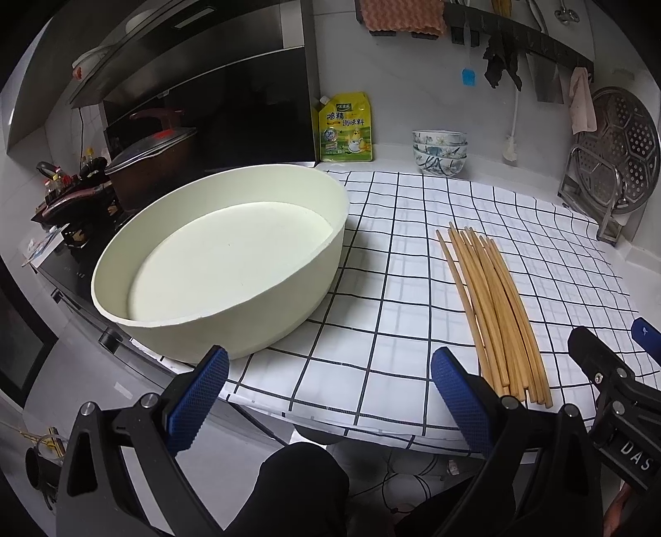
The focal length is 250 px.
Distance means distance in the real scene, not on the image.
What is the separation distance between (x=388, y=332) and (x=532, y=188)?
601 millimetres

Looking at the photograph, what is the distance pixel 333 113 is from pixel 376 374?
0.572m

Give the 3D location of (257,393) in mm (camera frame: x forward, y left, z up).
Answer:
(171, 55, -87)

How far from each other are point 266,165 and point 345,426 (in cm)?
33.1

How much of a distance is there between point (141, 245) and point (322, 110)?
1.605 ft

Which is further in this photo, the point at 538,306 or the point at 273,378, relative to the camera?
the point at 538,306

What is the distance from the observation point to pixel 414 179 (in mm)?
427

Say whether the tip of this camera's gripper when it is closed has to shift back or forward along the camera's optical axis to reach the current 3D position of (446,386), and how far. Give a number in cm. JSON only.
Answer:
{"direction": "back", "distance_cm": 3.9}

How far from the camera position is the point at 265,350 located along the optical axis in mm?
200

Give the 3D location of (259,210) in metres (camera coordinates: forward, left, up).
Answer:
(0.342, 0.101, 0.096)

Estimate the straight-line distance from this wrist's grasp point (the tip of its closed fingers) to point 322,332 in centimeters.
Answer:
8.4

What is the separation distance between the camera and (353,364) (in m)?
0.187

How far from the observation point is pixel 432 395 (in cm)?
16.1

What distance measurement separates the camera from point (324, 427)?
154 mm

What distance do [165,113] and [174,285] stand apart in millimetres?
349

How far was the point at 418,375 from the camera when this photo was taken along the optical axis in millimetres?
175

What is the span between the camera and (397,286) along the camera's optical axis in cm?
25.0

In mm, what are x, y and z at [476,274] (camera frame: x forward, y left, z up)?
(249, -163, 3)

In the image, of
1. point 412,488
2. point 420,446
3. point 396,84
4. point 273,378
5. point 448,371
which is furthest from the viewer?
point 412,488

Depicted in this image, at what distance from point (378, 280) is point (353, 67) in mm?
520

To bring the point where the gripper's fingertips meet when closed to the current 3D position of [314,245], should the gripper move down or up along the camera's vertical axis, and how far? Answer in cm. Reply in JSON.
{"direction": "up", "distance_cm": 6.8}

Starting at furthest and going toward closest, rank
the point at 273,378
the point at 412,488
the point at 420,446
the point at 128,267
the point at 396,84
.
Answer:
the point at 412,488
the point at 396,84
the point at 128,267
the point at 273,378
the point at 420,446

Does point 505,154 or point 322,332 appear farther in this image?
point 505,154

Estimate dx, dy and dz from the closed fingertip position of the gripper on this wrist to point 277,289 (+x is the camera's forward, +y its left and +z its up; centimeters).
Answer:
(2.0, 3.1, 2.7)

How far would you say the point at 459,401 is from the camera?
79 mm

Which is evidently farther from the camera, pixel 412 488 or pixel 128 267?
pixel 412 488

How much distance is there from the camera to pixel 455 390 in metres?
0.084
